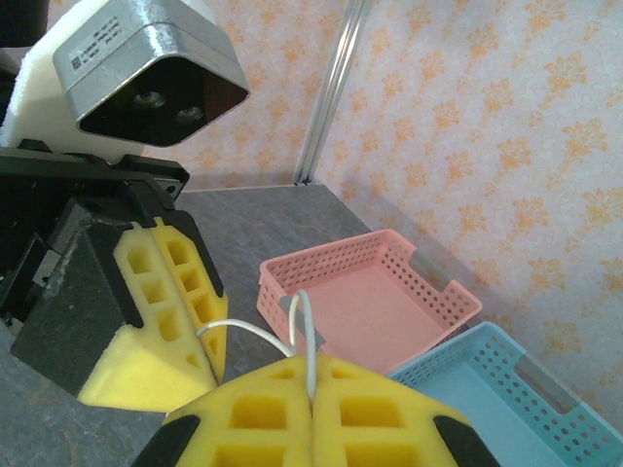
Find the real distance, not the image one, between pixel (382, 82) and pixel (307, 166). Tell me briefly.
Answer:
approx 0.283 m
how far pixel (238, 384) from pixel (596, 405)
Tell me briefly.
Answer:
~0.649 m
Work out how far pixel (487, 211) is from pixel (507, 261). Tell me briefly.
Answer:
I get 0.086 m.
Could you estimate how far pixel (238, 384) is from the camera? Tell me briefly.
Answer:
About 0.074 m from the camera.
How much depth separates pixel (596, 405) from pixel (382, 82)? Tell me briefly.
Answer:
Roughly 0.244 m.
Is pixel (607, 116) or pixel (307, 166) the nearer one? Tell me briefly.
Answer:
The nearer one is pixel (607, 116).
